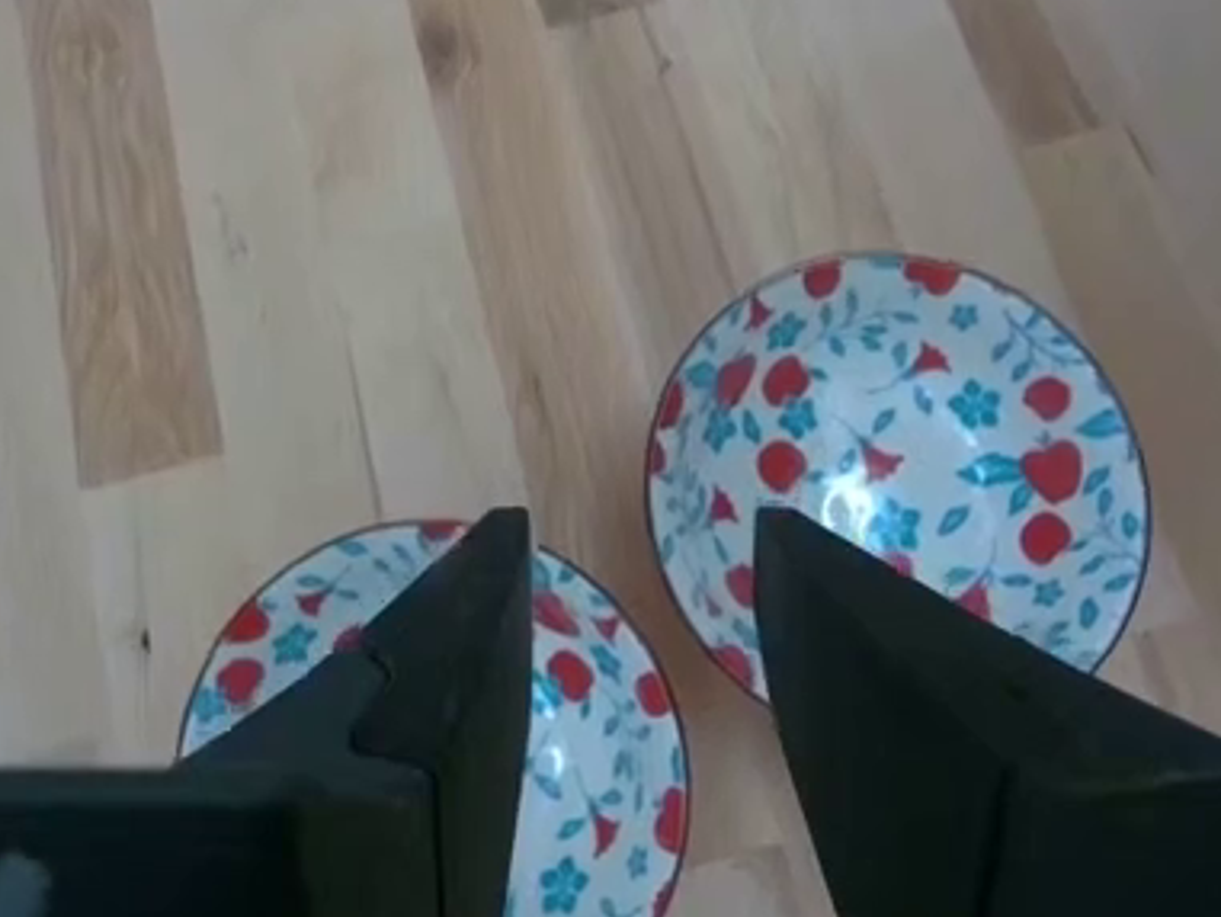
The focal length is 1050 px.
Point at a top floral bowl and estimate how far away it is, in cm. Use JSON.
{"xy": [892, 402], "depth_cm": 29.7}
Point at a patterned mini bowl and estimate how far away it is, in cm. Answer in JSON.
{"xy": [597, 851], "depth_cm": 26.2}
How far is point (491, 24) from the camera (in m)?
0.35
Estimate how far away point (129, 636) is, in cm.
30.7
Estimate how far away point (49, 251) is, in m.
0.34
